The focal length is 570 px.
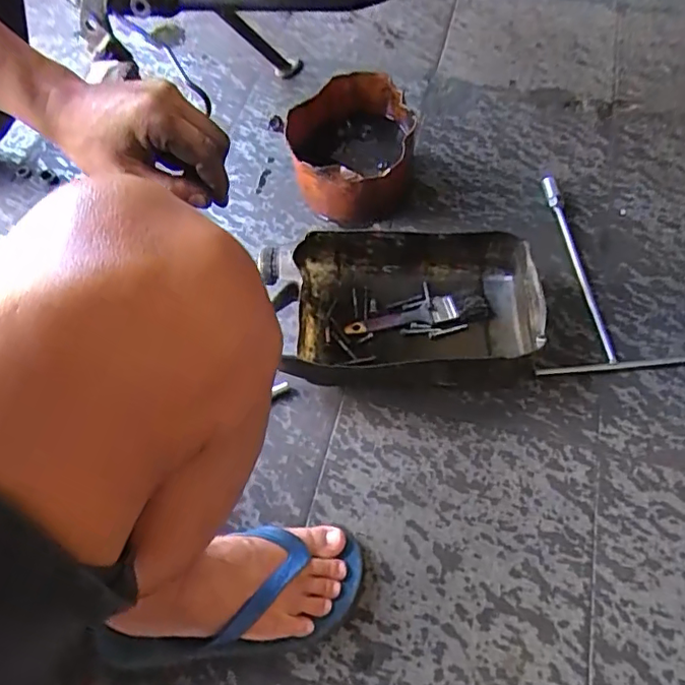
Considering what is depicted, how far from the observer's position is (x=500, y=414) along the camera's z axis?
66.1cm

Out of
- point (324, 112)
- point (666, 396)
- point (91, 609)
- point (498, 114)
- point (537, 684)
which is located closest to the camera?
point (91, 609)

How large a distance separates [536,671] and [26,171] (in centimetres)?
95.2

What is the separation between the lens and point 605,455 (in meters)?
0.635

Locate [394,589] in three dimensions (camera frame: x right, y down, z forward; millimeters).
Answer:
(53, 250, 574)

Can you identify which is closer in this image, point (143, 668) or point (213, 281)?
point (213, 281)

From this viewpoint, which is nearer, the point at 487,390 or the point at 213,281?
the point at 213,281

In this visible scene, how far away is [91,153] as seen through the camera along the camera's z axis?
14.86 inches

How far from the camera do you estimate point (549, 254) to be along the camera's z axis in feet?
2.512

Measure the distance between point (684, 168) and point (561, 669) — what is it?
2.319ft

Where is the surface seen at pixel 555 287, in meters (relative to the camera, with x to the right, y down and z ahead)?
(0.273, -0.071, 0.729)

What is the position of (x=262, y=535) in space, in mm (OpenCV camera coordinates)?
(-79, 190, 561)

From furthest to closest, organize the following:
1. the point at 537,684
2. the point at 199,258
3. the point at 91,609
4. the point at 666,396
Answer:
the point at 666,396
the point at 537,684
the point at 91,609
the point at 199,258

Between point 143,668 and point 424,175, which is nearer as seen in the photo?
point 143,668

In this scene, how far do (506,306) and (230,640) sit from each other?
0.477 meters

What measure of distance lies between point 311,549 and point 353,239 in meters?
0.362

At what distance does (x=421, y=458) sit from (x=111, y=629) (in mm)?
355

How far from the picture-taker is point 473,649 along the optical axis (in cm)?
54.9

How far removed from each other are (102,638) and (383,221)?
61.0cm

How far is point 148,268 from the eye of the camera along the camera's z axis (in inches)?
8.24

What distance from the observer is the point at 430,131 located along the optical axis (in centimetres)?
90.0

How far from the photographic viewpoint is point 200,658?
54.3 cm

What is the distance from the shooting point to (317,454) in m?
0.646
